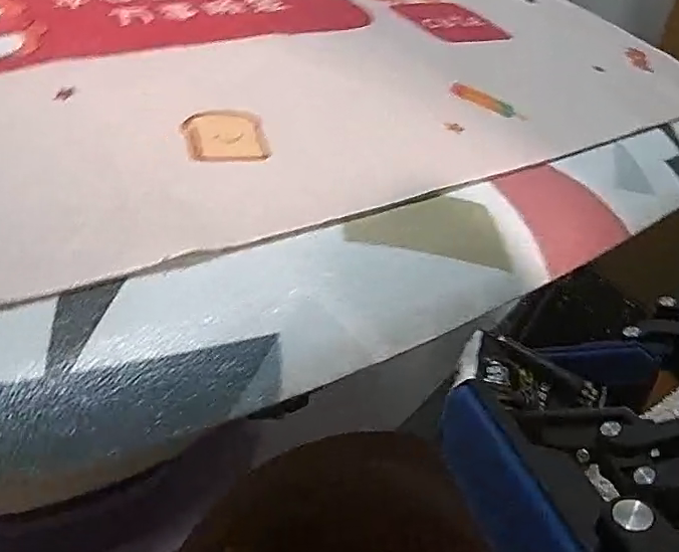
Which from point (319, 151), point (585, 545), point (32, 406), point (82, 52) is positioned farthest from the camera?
point (82, 52)

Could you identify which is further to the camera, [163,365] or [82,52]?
[82,52]

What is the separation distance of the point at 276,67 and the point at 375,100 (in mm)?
65

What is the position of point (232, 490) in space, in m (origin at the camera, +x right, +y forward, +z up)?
(-0.055, 0.328, -0.120)

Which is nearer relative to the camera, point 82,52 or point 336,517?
point 82,52

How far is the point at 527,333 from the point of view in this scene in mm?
947

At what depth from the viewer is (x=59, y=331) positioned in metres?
0.200

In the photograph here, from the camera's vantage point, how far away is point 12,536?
0.407 m

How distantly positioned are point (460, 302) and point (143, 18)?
289mm

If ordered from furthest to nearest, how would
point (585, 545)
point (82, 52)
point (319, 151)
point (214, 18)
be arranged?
point (214, 18) > point (82, 52) > point (319, 151) > point (585, 545)

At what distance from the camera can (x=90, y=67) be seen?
324mm

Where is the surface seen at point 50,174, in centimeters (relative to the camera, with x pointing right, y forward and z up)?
(-12.8, 25.1, 4.4)

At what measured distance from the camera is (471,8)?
53.4 centimetres

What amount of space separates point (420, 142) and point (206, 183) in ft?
0.421

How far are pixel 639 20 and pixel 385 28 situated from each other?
1194mm

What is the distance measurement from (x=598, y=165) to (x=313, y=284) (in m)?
0.231

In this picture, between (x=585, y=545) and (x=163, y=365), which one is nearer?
(x=585, y=545)

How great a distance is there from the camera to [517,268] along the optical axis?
0.296 meters

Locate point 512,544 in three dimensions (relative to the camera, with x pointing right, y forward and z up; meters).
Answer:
(0.031, 0.094, -0.044)

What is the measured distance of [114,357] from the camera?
0.200 metres

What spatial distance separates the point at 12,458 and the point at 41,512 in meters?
0.310

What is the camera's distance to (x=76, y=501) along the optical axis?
1.436 feet

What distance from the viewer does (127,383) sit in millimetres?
197
